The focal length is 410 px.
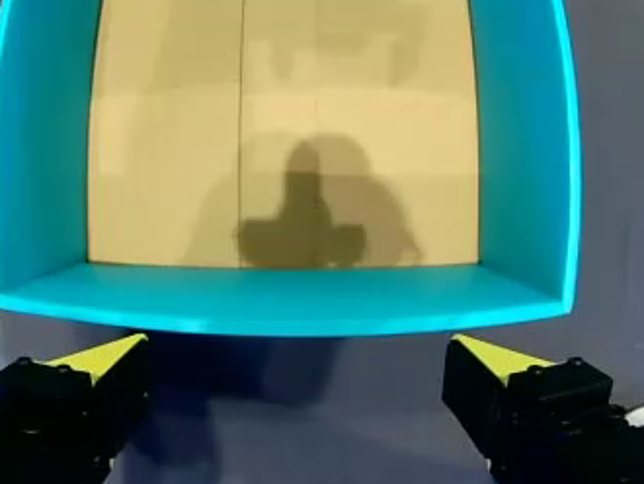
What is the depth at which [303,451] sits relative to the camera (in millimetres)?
377

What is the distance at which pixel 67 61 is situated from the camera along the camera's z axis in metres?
0.27

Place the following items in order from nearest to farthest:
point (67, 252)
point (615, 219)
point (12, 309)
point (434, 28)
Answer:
1. point (12, 309)
2. point (67, 252)
3. point (434, 28)
4. point (615, 219)

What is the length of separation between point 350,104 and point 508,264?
0.18 meters

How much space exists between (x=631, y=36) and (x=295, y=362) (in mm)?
520

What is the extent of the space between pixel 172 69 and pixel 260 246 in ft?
0.57

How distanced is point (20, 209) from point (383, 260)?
0.29 meters

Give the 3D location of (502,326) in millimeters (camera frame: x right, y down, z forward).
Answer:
(175, 87, 371)

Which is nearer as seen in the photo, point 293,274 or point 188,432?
point 293,274

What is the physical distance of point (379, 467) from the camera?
0.39 metres

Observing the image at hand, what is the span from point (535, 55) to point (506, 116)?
63 millimetres

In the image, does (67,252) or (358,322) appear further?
(67,252)

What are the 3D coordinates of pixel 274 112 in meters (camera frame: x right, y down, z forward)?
(-0.040, -0.107, 0.330)

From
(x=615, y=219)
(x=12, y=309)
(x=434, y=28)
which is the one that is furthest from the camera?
(x=615, y=219)

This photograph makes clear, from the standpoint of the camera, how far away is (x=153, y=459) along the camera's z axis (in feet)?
1.22

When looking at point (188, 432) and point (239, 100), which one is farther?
point (188, 432)

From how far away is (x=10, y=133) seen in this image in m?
0.21

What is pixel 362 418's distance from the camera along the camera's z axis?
14.76 inches

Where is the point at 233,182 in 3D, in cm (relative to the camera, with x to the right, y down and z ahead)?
(-7.4, -4.9, 33.5)

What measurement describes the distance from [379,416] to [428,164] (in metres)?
0.24

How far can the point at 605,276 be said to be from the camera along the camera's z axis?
1.226 feet

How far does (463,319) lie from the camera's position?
0.22 m

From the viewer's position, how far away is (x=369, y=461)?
38.3 cm
